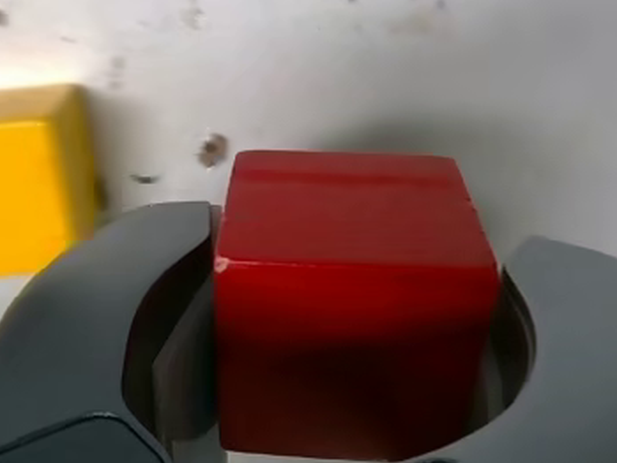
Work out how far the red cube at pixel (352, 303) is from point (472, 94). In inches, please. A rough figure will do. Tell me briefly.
~5 inches

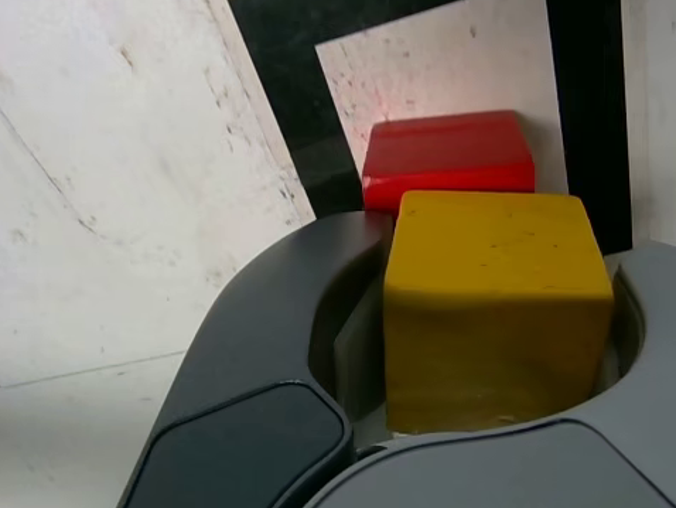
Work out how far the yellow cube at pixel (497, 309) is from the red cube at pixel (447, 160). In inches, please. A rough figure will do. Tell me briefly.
~2 inches

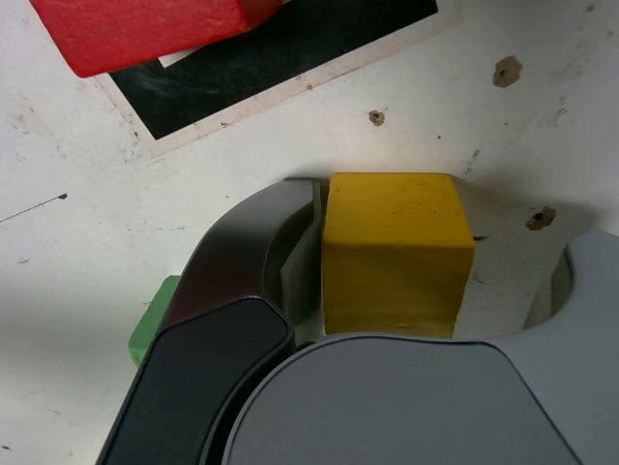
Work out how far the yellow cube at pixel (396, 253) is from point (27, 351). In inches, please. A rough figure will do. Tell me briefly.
~9 inches

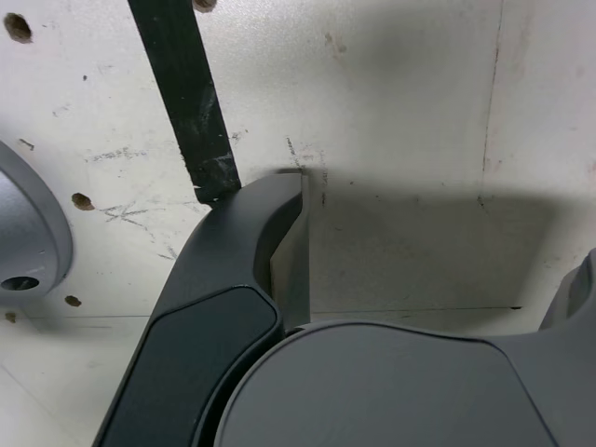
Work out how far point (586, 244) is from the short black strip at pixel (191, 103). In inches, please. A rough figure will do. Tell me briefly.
~6 inches

